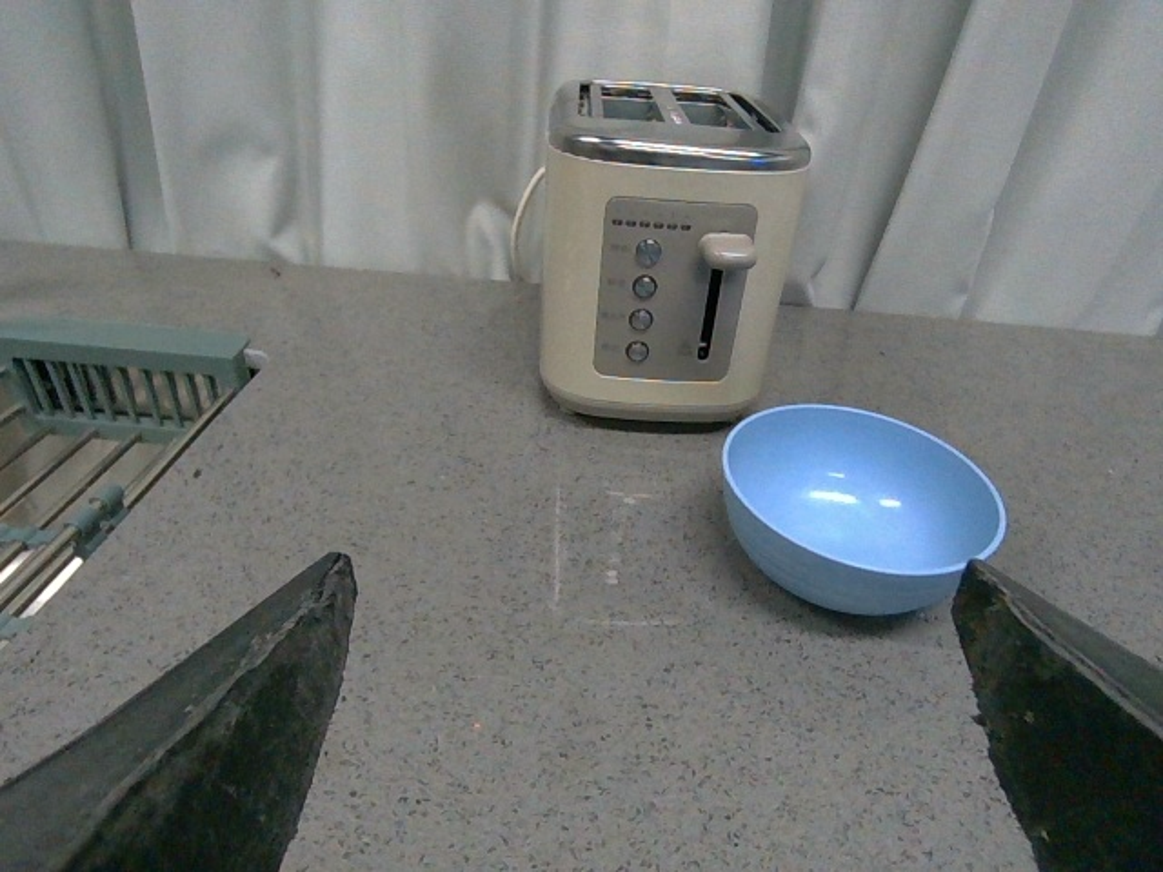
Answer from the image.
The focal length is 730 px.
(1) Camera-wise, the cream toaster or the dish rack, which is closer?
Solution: the cream toaster
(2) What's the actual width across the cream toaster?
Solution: 0.144 m
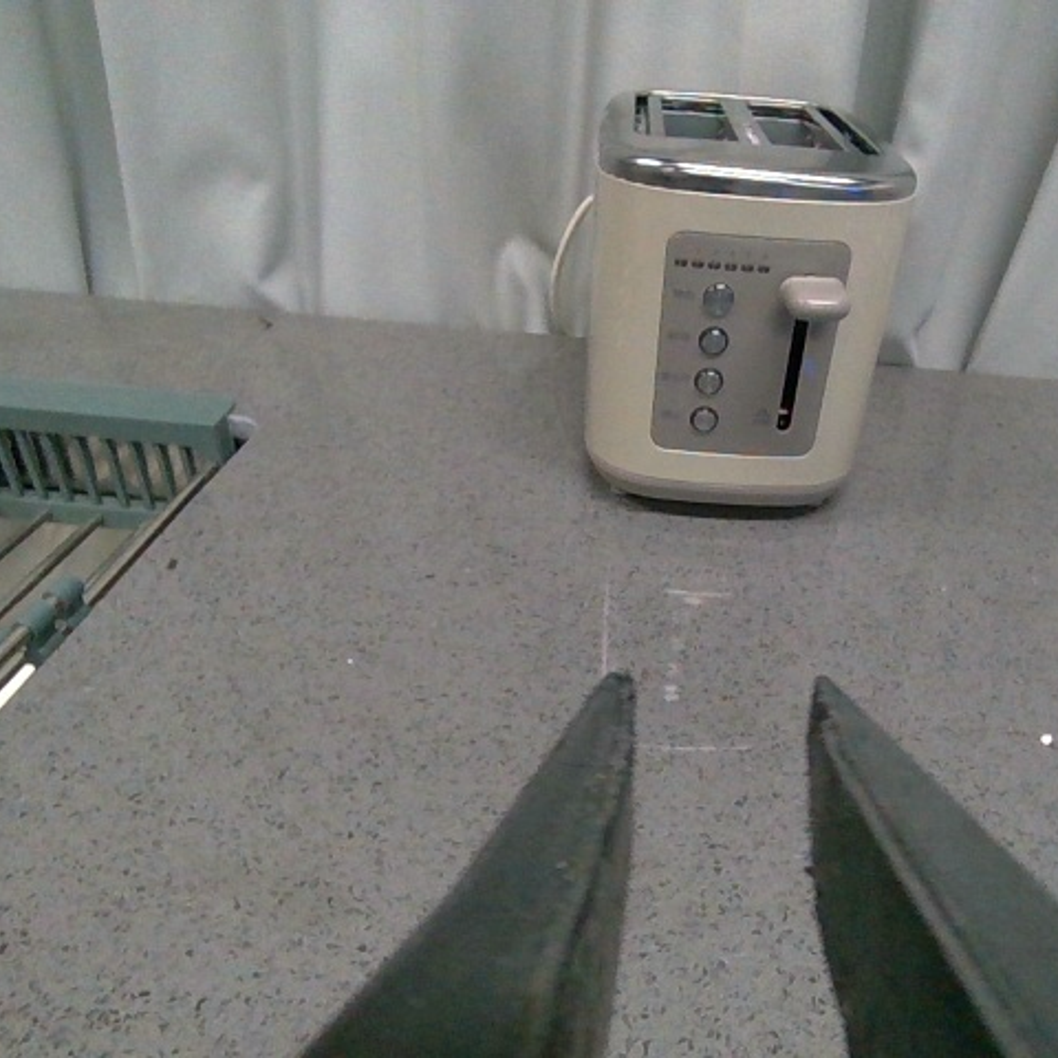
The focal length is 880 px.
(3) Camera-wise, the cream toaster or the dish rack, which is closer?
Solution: the cream toaster
